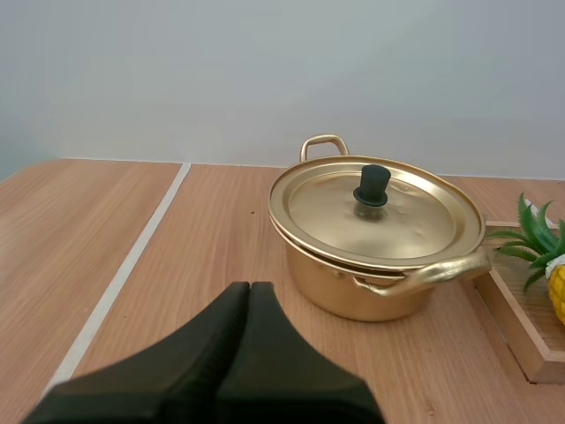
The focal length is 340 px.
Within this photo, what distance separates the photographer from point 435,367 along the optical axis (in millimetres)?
240

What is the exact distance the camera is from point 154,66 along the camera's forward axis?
0.418m

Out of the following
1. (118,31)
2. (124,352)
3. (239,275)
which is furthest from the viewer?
(118,31)

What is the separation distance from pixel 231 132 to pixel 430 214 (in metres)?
0.291

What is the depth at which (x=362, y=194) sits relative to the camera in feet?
0.905

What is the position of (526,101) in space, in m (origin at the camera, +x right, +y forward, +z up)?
(0.300, 0.428, 0.137)

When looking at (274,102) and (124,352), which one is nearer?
(124,352)

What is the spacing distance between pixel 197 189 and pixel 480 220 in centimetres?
31.6

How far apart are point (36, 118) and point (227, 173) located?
26.9 centimetres

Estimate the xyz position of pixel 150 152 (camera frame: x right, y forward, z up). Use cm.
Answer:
(-19.6, 48.5, 8.1)

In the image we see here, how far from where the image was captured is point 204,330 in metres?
0.081

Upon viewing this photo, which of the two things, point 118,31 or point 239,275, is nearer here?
point 239,275

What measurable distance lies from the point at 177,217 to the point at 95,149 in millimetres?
205

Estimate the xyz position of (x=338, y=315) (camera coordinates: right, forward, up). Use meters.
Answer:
(0.040, 0.271, -0.084)

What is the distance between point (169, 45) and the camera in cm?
40.4

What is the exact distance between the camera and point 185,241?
34.8 centimetres

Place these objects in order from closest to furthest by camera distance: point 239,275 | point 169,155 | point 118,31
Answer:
point 239,275 < point 118,31 < point 169,155

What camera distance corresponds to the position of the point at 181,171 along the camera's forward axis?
0.470 m

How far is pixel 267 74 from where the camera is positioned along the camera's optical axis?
42.0cm

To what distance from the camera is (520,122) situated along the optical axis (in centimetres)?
44.4

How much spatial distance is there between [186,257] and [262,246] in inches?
2.91

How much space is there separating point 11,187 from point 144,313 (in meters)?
0.297

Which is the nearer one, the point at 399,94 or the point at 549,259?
the point at 549,259
